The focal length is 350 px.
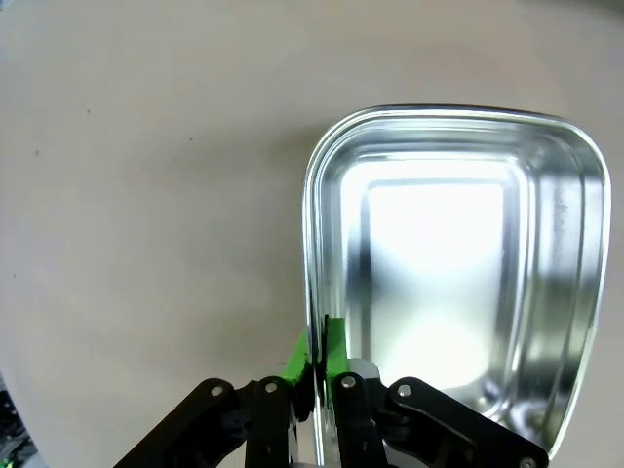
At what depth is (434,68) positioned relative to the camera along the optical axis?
6.11 inches

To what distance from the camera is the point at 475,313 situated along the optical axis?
172 millimetres

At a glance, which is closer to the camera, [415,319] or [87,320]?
[415,319]

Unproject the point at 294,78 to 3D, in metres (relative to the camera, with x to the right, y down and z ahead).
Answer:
(-0.009, -0.079, 0.161)

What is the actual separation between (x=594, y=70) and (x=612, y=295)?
0.141 metres

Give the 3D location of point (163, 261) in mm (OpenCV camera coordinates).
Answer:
(-82, 12, 183)

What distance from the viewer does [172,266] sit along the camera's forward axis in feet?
0.600

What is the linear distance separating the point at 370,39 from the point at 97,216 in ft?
0.585

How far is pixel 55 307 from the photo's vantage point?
0.196 m

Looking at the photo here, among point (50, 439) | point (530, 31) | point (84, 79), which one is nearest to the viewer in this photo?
point (530, 31)

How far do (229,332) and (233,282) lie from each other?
3.0 centimetres

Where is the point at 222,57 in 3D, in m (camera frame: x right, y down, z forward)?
(-0.046, -0.093, 0.161)

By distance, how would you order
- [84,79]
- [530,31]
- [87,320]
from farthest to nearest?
[87,320]
[84,79]
[530,31]

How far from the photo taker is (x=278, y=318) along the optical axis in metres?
0.183

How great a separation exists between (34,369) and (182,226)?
19.5 cm

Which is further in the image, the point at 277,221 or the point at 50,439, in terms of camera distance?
the point at 50,439

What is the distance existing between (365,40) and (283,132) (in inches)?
2.45

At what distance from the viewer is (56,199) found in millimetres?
182

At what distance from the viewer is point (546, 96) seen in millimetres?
152

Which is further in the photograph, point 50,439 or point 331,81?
point 50,439

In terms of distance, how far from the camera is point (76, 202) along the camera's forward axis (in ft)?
0.594

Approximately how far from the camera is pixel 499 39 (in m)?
0.149

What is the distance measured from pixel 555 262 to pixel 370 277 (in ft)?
0.316
